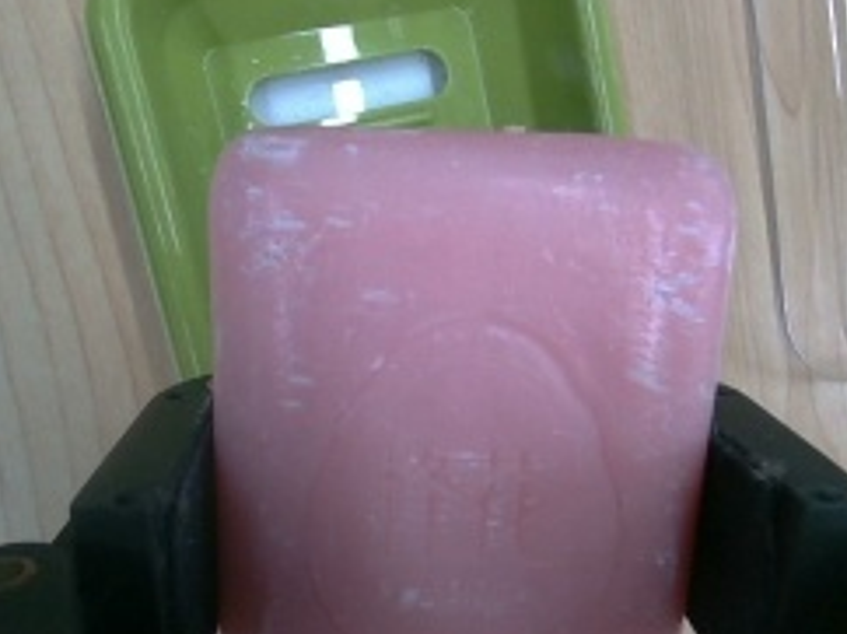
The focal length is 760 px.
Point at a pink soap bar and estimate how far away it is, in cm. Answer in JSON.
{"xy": [474, 278], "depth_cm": 6.7}
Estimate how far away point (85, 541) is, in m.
0.064
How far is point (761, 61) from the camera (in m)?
0.193
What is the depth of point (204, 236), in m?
0.136
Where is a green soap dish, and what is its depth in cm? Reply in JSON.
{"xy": [225, 61], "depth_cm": 14.6}
